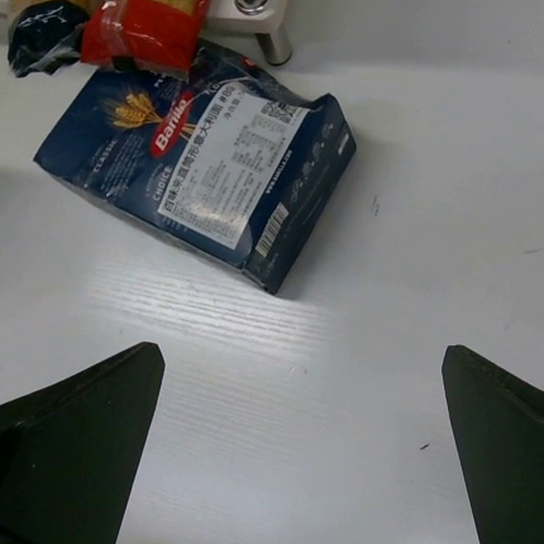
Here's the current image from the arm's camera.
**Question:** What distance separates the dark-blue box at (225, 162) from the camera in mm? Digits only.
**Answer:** 328

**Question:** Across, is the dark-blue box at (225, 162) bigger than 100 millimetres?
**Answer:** Yes

